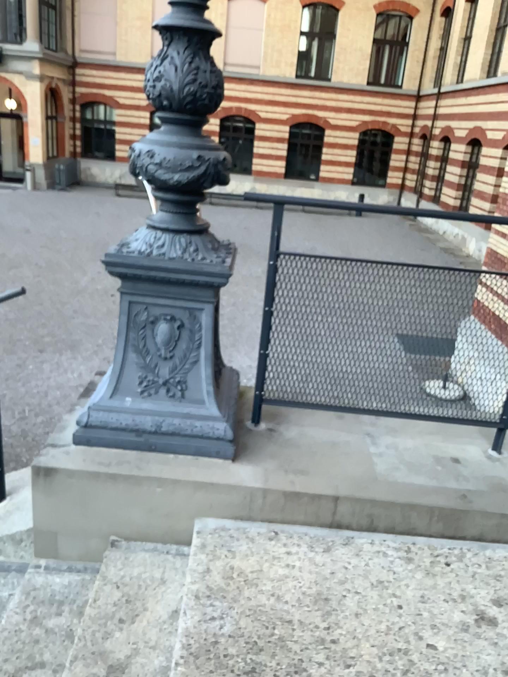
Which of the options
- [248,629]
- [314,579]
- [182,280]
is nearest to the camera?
[248,629]

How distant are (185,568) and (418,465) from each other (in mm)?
1028

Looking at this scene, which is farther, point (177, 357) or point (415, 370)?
point (415, 370)

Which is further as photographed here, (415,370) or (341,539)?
(415,370)

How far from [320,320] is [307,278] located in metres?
0.19

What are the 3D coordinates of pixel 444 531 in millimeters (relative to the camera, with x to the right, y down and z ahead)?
(731, 766, 2172)

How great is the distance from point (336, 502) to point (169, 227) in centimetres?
122

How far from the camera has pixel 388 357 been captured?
2.40 metres

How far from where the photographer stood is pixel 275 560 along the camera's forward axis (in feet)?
6.55

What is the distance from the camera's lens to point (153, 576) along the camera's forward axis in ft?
6.72

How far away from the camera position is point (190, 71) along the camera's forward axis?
6.35 feet

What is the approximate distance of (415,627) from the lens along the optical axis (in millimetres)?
1783

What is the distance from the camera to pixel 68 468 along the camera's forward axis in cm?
213

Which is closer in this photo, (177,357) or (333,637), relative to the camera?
(333,637)

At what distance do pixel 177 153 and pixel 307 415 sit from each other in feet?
4.24

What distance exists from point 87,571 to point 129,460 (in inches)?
18.8

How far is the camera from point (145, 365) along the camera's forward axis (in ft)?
7.33

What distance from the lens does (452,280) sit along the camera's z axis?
229cm

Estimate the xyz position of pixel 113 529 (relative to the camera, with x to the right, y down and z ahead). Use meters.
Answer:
(-0.54, 0.77, 2.21)

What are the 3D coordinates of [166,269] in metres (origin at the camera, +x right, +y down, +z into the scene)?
(-0.32, -0.22, 2.08)

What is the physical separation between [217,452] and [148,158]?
3.73ft

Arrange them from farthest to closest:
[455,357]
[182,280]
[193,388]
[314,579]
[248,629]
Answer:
[455,357]
[193,388]
[182,280]
[314,579]
[248,629]

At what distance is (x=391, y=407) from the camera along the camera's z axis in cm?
248
